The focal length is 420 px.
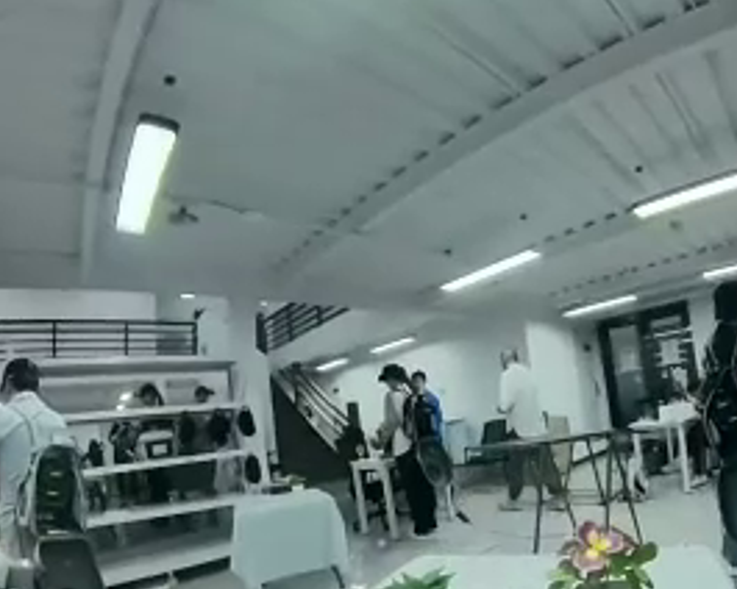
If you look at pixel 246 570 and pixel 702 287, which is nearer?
pixel 246 570

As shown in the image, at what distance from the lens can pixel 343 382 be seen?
17.680 feet

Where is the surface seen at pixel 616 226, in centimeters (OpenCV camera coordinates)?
(245.0, -81.1, 386.3)

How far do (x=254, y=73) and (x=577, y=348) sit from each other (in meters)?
4.149

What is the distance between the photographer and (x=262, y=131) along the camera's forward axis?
284.4 cm

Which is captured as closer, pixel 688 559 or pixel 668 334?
pixel 688 559

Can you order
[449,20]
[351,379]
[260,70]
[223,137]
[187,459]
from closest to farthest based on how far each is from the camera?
[449,20]
[260,70]
[223,137]
[187,459]
[351,379]

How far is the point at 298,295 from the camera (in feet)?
16.293

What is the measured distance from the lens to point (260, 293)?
4.856 meters

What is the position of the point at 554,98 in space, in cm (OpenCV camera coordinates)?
(98.4, -117.8, 224.5)

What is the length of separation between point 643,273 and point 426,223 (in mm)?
2623

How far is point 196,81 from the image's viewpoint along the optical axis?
236.3cm

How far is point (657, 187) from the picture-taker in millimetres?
3313

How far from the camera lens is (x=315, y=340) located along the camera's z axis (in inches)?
213.90

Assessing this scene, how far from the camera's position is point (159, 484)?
3649mm

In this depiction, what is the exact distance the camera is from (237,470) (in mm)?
3954

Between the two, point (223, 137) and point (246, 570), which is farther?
point (223, 137)

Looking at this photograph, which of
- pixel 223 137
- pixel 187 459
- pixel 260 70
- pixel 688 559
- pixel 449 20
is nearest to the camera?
pixel 688 559

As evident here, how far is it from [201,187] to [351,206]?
4.001ft

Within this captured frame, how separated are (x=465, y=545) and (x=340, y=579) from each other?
112.0 centimetres

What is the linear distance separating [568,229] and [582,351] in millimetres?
1478

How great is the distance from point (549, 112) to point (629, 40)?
0.607 metres

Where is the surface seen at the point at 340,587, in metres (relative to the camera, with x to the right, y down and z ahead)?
(-0.318, 2.002, 2.566)
